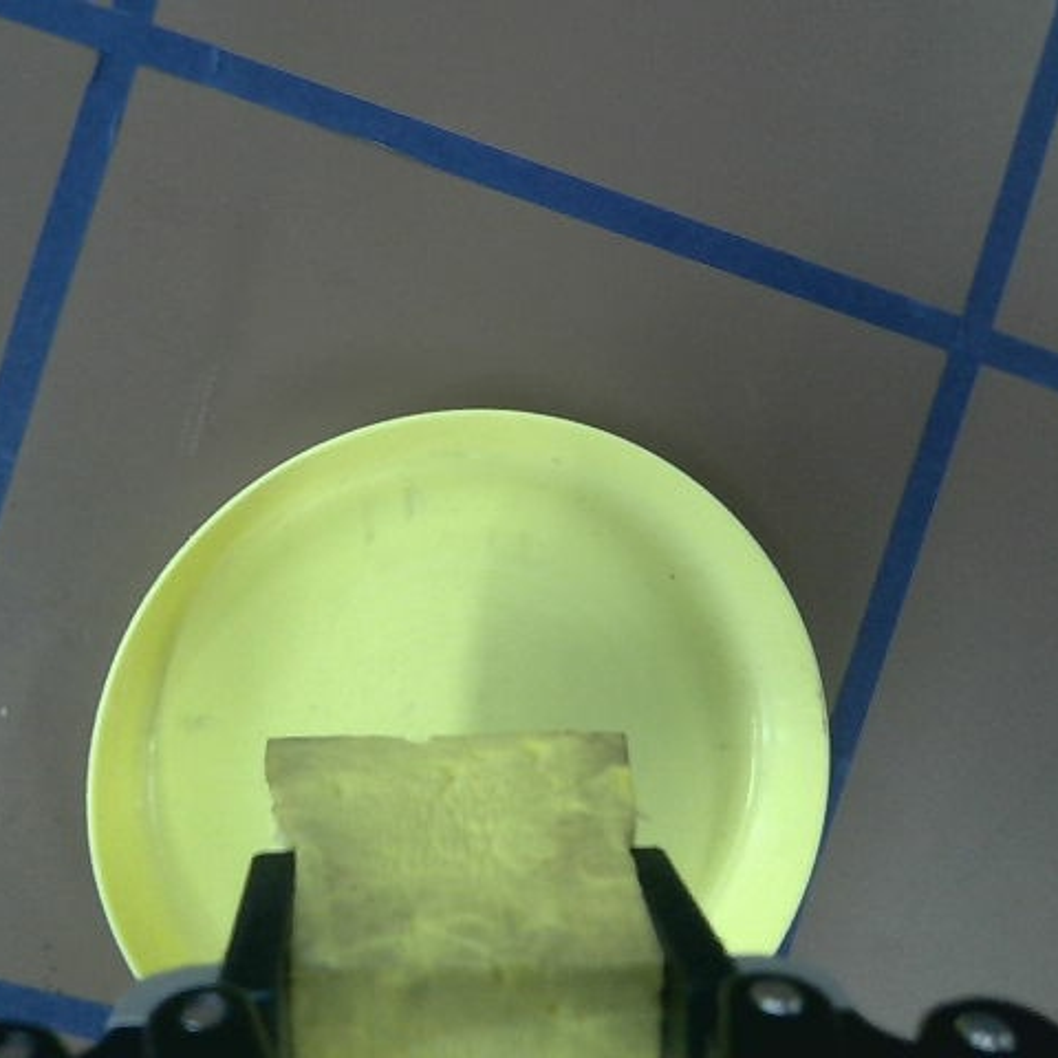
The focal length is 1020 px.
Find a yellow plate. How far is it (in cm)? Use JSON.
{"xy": [446, 571], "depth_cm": 26.1}
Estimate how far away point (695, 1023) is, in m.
0.117
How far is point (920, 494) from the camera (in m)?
0.281
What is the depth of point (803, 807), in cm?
26.9
